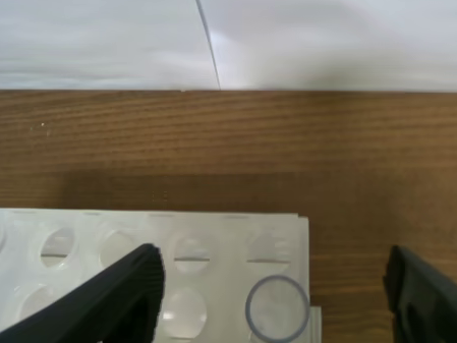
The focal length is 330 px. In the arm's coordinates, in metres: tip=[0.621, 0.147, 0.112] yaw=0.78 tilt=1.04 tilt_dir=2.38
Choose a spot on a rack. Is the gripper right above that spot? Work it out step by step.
Rack: pixel (224, 281)
Spot straight below the gripper: (278, 287)
Error right in the picture ~ -0.021 m
Error up in the picture ~ 0.002 m
Picture right, in the arm's axes = (cos(yaw), sin(yaw)) = (cos(0.78), sin(0.78)) = (0.711, 0.703)
Picture up, in the arm's axes = (-sin(yaw), cos(yaw)) = (-0.703, 0.711)
Move = error right * picture right + error up * picture up = -0.021 * (0.711, 0.703) + 0.002 * (-0.703, 0.711) = (-0.016, -0.013) m
Goal = tip + move = (0.621, 0.147) + (-0.016, -0.013) = (0.605, 0.134) m
Distance to move = sqrt((-0.016)**2 + (-0.013)**2) = 0.021 m
Lined up (within 0.02 m)? 0.021 >= 0.02, so no
